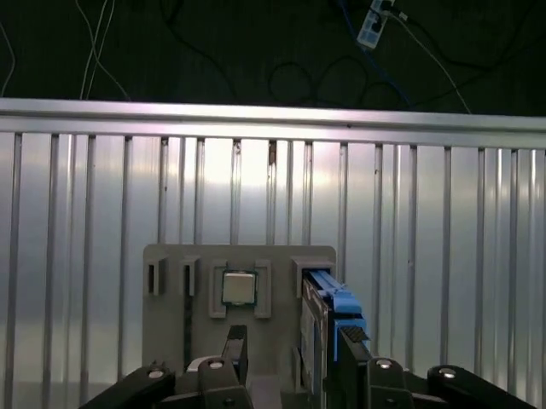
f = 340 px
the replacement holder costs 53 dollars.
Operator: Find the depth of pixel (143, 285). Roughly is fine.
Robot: About 34cm
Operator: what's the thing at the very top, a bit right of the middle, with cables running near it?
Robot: it looks like a pale power strip with plugs in it.
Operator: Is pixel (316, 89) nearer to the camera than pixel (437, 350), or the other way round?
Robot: Pixel (437, 350)
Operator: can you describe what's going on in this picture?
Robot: a black gripper is reaching toward a grey plastic holder that has a square metal-topped chip and a drive-like part with blue bits in it. behind it is a ridged, shiny metal surface, and beyond that a dark area with some loose cables.
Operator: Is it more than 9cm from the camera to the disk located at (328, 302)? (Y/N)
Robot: Y
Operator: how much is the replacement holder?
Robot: 53 dollars
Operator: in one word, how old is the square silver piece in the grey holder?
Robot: unknown
